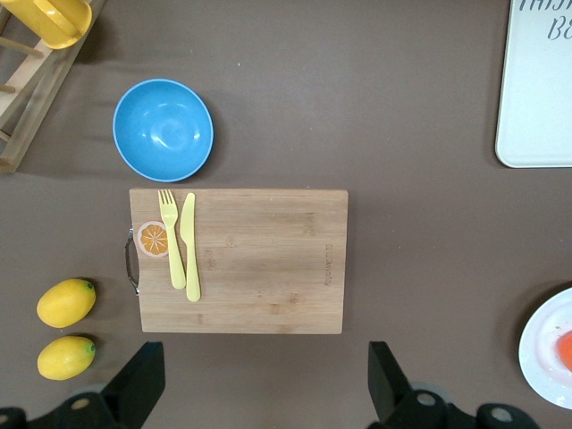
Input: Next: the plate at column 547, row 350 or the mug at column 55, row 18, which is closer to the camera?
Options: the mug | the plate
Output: the mug
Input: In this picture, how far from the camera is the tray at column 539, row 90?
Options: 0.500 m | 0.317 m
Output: 0.500 m
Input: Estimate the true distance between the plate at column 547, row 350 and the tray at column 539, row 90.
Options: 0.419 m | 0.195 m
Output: 0.419 m
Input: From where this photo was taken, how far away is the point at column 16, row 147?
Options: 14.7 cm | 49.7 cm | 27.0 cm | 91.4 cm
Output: 49.7 cm
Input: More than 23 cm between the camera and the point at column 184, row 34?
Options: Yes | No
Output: Yes
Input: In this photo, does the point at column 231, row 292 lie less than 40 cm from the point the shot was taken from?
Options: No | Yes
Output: No
